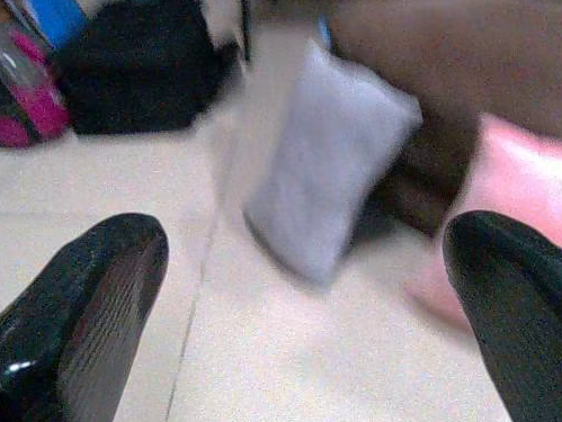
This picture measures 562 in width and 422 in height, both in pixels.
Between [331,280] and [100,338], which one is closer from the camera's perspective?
[100,338]

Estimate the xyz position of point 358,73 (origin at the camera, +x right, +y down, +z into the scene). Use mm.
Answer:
(136, -241, 807)

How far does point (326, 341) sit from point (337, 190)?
0.264 metres

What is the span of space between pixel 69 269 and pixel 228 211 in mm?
989

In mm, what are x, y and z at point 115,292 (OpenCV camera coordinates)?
(-27, 13, 75)

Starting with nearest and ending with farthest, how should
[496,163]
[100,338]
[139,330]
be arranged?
[100,338] → [139,330] → [496,163]

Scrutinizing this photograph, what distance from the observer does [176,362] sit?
79.5 cm

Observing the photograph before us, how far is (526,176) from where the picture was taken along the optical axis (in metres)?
0.602

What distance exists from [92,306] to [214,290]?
2.796ft

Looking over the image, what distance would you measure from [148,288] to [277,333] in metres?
0.764

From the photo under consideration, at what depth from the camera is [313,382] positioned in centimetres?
76.5

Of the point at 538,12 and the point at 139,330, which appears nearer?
the point at 139,330

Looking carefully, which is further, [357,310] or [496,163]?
[357,310]

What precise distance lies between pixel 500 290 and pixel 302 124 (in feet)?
2.464

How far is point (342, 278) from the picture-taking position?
0.915 meters

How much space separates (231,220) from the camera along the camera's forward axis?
103.6cm

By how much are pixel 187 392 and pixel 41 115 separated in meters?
0.848

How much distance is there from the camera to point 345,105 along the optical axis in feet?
2.518

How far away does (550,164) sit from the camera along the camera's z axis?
0.601 meters

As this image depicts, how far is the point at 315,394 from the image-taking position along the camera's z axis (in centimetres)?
75.1

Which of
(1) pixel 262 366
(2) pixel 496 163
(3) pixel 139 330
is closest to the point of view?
(3) pixel 139 330

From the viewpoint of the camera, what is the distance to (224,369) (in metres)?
0.786

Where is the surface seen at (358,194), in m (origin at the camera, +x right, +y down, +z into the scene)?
(0.134, -0.029, 0.809)
